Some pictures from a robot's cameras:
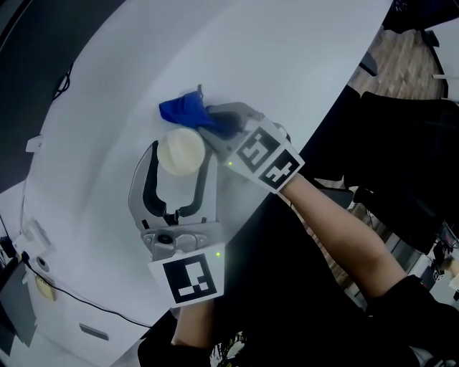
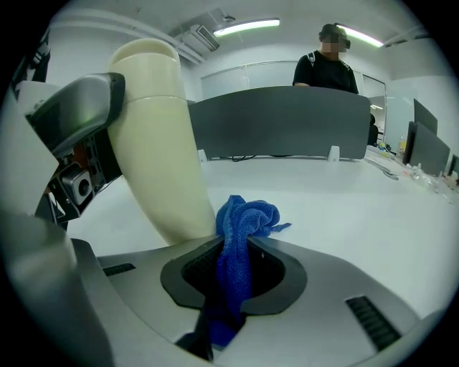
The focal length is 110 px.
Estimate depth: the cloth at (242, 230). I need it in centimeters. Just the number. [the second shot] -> 9.6
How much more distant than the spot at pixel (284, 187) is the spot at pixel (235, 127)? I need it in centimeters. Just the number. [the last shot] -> 13.8
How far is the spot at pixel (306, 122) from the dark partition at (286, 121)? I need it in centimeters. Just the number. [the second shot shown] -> 6.7
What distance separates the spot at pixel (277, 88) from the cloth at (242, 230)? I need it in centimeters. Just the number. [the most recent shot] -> 40.5
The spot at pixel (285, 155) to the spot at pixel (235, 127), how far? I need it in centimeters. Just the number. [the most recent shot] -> 21.6
